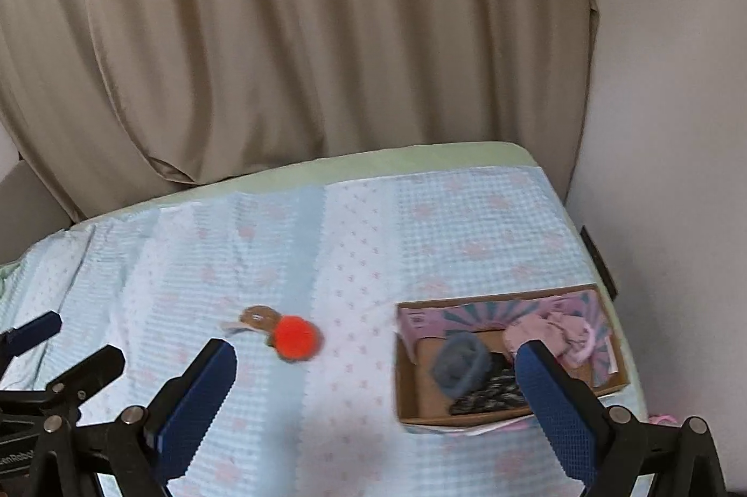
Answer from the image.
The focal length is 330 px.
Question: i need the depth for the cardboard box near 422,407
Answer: Roughly 43.3 cm from the viewpoint.

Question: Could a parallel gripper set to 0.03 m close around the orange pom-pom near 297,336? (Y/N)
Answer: N

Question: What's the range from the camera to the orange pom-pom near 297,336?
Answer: I'd estimate 51.2 cm.

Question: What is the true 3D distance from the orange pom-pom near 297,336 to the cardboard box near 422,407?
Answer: Around 22.6 cm.

